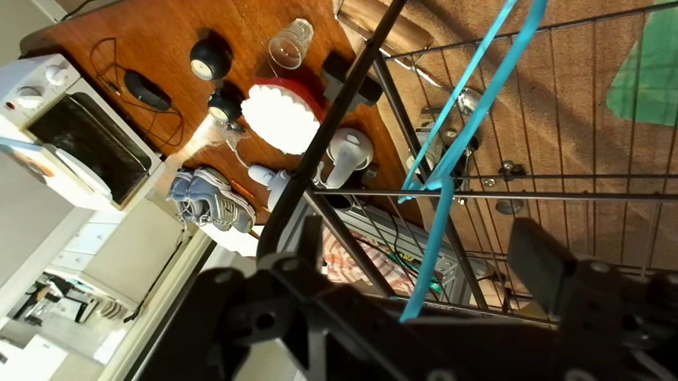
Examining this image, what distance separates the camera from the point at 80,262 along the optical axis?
9.921ft

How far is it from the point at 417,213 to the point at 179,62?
0.56 meters

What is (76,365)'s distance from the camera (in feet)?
10.34

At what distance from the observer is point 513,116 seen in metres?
0.55

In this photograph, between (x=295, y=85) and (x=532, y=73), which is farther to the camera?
(x=295, y=85)

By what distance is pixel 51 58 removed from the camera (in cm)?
82.2

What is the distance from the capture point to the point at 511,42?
0.47 meters

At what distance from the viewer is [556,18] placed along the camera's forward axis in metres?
0.43

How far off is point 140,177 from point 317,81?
2.077 feet

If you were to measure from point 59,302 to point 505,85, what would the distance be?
4258mm

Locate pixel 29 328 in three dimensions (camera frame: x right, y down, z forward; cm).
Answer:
(-273.6, 119.9, 341.1)

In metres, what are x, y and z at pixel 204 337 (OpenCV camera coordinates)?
(-0.031, 0.033, 0.087)

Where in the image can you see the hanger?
(440,223)

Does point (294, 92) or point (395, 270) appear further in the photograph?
point (395, 270)

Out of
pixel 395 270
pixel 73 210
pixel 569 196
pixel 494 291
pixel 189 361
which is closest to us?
pixel 189 361

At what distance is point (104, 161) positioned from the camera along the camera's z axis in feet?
3.16

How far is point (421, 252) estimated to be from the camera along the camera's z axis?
89.7 centimetres

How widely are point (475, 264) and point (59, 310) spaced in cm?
397.5
